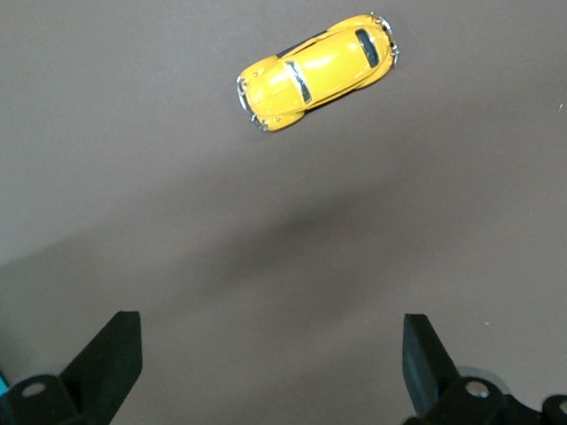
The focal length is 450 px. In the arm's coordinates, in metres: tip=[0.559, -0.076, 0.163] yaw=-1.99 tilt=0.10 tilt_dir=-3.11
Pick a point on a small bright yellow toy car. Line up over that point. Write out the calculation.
Small bright yellow toy car: at (338, 62)
Spot straight below the gripper: (278, 199)
Offset right in the image ~ 0.042 m
Offset up in the image ~ 0.098 m
Image right, in the arm's axes = (cos(yaw), sin(yaw)) = (cos(-1.99), sin(-1.99)) = (-0.407, -0.913)
Image up, in the arm's axes = (-sin(yaw), cos(yaw)) = (0.913, -0.407)
Move = offset right * image right + offset up * image up = 0.042 * (-0.407, -0.913) + 0.098 * (0.913, -0.407) = (0.072, -0.078) m
Target = tip + move = (0.559, -0.076) + (0.072, -0.078) = (0.631, -0.154) m
Distance to move = sqrt(0.072**2 + (-0.078)**2) = 0.106 m
Already lined up (within 0.02 m)? 0.106 >= 0.02, so no
